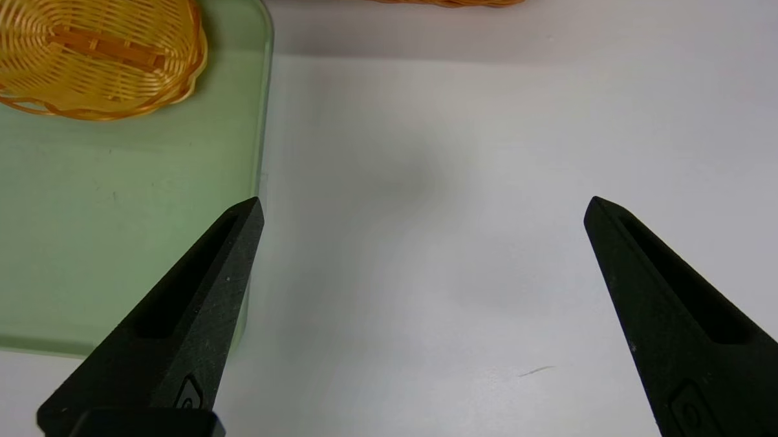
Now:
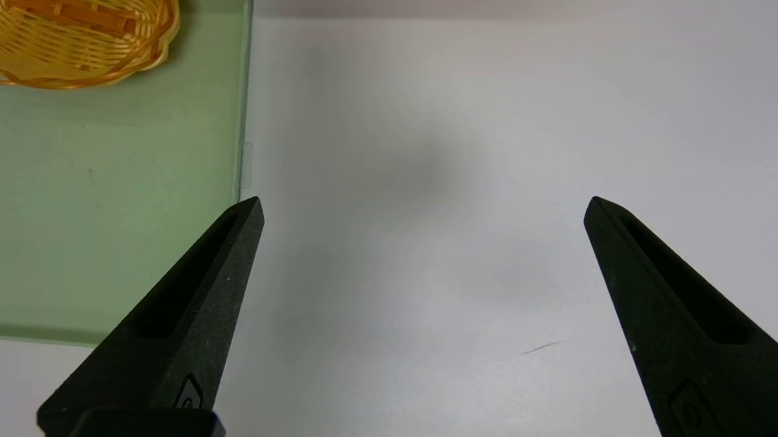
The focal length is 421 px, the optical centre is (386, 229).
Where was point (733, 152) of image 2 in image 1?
[716, 189]
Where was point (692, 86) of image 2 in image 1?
[678, 129]
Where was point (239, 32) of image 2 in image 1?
[260, 69]
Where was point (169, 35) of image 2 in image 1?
[197, 71]
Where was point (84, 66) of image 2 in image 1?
[115, 97]
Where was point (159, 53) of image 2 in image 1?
[187, 88]
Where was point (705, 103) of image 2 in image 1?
[690, 144]
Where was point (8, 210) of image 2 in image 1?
[34, 229]
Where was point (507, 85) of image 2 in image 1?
[507, 123]
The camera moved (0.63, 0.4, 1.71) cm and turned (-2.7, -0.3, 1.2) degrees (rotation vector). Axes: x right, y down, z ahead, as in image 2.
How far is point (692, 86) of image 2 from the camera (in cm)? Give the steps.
In image 1: (678, 129)
Lens distortion: small
Corrected for the turn = (678, 129) rotated by (2.7, 0.3, -1.2) degrees = (683, 101)
Shift in y = 101 - 86 = 15 px
Pixels from centre = 101 - 229 = -128 px
Depth = (focal length * move down - pixels from centre * move ahead) / shift = (421 * 0.4 - (-128) * 1.71) / 15 = (168.4 - (-218.88)) / 15 = 387.28 / 15 = 25.8 cm
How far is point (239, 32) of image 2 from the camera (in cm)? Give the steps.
In image 1: (260, 69)
Lens distortion: small
Corrected for the turn = (260, 69) rotated by (2.7, 0.3, -1.2) degrees = (256, 49)
Shift in x = 256 - 239 = 17 px
Pixels from centre = 256 - 386 = -130 px
Depth = (focal length * move right - pixels from centre * move ahead) / shift = (421 * 0.63 - (-130) * 1.71) / 17 = (265.23 - (-222.3)) / 17 = 487.53 / 17 = 28.7 cm
